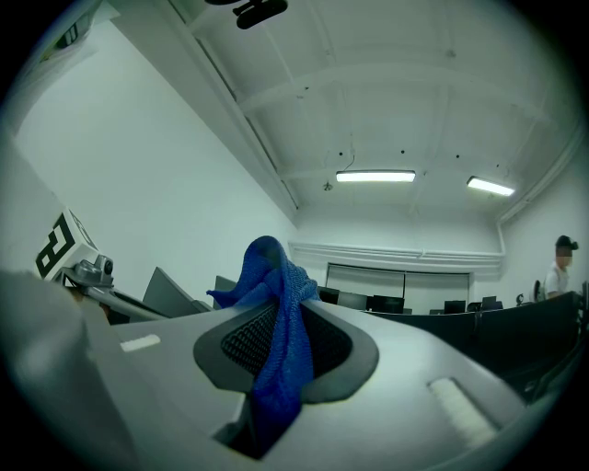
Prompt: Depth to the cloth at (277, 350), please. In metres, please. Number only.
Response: 0.077

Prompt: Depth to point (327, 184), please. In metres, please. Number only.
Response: 2.389

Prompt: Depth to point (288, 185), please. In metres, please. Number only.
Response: 3.235

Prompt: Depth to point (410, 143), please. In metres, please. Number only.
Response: 1.585

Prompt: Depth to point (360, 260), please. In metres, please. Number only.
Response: 2.628

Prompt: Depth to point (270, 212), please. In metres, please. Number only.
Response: 2.414

